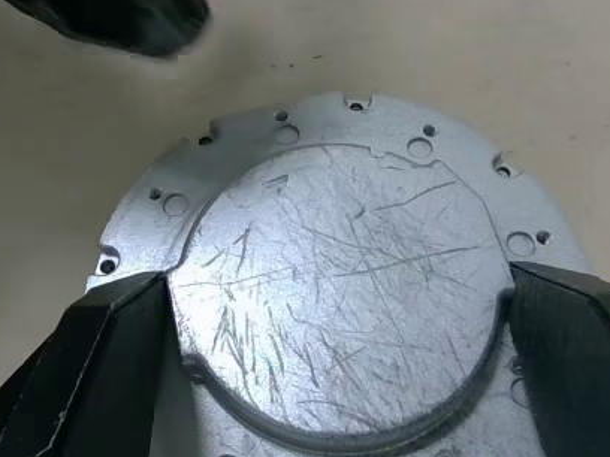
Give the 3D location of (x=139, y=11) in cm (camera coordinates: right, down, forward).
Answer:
(-2.2, -3.0, 7.9)

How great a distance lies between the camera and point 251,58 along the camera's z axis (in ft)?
0.555

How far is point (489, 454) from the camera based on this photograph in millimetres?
88

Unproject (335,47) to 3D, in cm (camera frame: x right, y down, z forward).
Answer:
(0.9, -5.2, 17.2)

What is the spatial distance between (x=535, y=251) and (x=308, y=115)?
0.157 ft

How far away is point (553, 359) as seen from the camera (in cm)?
8.6

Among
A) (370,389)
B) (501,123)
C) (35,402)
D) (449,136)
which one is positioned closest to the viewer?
(35,402)

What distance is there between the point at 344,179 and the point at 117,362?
0.052 m

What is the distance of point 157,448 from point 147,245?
0.034 m

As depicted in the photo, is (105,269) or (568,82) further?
(568,82)

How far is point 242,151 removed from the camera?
11.2 cm

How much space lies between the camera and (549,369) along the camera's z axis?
8.6 centimetres

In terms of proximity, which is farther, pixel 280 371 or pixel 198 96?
pixel 198 96

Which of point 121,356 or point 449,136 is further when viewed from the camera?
point 449,136

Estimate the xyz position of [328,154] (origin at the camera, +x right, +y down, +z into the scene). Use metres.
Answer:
(0.004, -0.013, 0.109)

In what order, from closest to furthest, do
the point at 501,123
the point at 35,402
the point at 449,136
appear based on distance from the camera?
the point at 35,402
the point at 449,136
the point at 501,123

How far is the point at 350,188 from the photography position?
105 millimetres

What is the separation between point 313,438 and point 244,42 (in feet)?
0.401

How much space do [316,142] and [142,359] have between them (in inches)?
2.00

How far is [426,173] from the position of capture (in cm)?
10.8

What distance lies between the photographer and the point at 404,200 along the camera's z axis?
0.343 ft

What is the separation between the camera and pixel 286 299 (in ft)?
0.315

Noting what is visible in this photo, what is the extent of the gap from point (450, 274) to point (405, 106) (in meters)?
0.035
